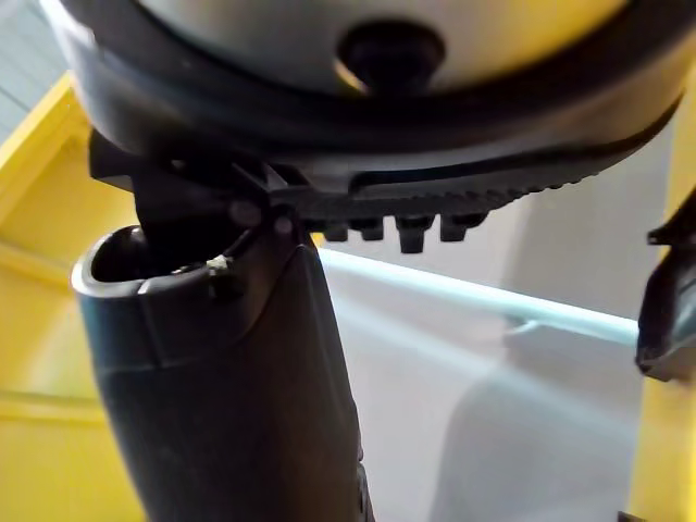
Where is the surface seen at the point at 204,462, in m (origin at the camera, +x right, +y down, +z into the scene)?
(-0.028, 0.037, 0.062)

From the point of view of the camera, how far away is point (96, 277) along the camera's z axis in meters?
0.061

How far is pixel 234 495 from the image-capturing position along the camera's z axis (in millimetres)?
66

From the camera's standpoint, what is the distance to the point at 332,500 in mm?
85

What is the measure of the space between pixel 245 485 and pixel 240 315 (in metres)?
0.035

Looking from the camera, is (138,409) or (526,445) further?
(526,445)

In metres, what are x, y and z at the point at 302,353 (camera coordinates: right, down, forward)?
(-0.012, 0.020, 0.073)

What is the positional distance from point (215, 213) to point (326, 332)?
0.125 feet

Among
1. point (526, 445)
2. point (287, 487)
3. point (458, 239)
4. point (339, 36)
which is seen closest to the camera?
point (339, 36)

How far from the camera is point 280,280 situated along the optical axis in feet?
0.226

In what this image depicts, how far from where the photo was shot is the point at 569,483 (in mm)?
203

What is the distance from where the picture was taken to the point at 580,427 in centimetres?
21.0

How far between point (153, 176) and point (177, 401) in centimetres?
4.2

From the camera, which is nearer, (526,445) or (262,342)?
(262,342)

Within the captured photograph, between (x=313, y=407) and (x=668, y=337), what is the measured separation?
0.150m

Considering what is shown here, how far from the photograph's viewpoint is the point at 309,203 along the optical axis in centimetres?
7.3

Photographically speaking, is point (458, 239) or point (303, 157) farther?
point (458, 239)

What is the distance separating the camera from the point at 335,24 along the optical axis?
0.047m

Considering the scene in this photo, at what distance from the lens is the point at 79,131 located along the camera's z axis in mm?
219

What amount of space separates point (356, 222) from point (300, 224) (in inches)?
0.67

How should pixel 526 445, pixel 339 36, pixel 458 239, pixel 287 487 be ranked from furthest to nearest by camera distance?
pixel 526 445, pixel 458 239, pixel 287 487, pixel 339 36

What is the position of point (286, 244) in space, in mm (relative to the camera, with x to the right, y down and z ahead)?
(-14, -5, 70)

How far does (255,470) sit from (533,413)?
0.223m
